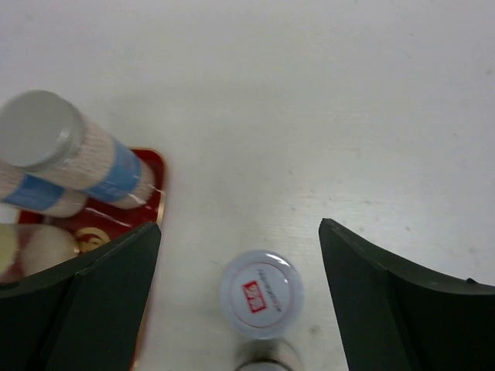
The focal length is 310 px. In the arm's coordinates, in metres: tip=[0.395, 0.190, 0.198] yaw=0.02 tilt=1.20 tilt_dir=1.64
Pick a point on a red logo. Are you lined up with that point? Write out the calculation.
Red logo: at (253, 294)
Where the gripper would land, going straight down: (256, 248)
Gap right in the picture ≈ -0.003 m
Gap up in the picture ≈ -0.032 m
Picture right, in the arm's axes = (cos(yaw), sin(yaw)) = (cos(0.02), sin(0.02)) = (1.000, 0.020)
Picture up, in the arm's axes = (-sin(yaw), cos(yaw)) = (-0.020, 1.000)
Move = gap right × picture right + gap up × picture up = -0.003 × (1.000, 0.020) + (-0.032) × (-0.020, 1.000) = (-0.002, -0.032) m
Goal = tip + move = (0.395, 0.190) + (-0.002, -0.032) = (0.393, 0.158) m
Distance to move = √((-0.002)² + (-0.032)²) = 0.032 m
Lined up (within 0.02 m)? 0.032 ≥ 0.02, so no
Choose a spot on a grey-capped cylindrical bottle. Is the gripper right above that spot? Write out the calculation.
Grey-capped cylindrical bottle: at (49, 139)
Where the gripper would land, going straight down: (256, 248)
Gap right in the picture ≈ -0.132 m
Gap up in the picture ≈ 0.068 m
Picture right, in the arm's axes = (cos(yaw), sin(yaw)) = (cos(0.02), sin(0.02)) = (1.000, 0.020)
Picture up, in the arm's axes = (-sin(yaw), cos(yaw)) = (-0.020, 1.000)
Move = gap right × picture right + gap up × picture up = -0.132 × (1.000, 0.020) + 0.068 × (-0.020, 1.000) = (-0.133, 0.065) m
Goal = tip + move = (0.395, 0.190) + (-0.133, 0.065) = (0.262, 0.255) m
Distance to move = √((-0.133)² + 0.065²) = 0.148 m
Lined up (within 0.02 m)? 0.148 ≥ 0.02, so no
